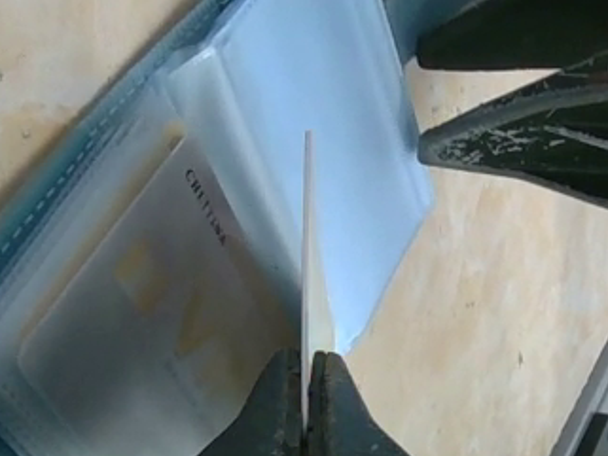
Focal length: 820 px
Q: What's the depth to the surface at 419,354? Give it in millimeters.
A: ~275 millimeters
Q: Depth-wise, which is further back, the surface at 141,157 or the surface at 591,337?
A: the surface at 591,337
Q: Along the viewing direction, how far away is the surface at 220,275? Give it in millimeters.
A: ~158 millimeters
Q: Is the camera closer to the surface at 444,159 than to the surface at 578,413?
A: yes
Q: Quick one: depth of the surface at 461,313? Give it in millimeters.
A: ~305 millimeters
